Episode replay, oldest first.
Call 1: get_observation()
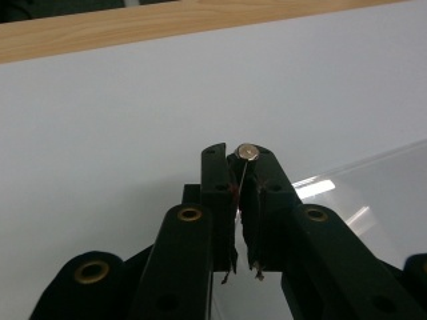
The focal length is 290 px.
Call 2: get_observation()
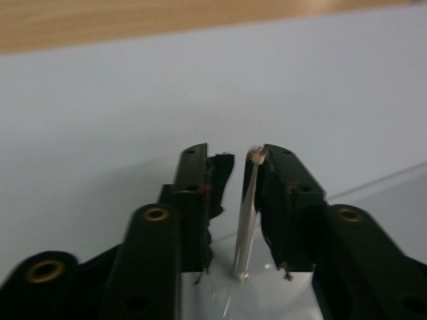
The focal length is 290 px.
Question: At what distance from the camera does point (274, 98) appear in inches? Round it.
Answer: around 8 inches

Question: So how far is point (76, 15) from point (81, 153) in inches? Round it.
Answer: around 5 inches

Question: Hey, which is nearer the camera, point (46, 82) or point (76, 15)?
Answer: point (46, 82)

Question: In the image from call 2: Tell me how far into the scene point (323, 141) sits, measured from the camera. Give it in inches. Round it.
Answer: around 7 inches

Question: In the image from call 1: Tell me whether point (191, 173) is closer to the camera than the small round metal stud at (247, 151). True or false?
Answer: false

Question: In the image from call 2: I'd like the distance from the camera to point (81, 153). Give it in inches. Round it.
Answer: around 6 inches

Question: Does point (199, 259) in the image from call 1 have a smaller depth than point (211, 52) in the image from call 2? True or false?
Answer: true

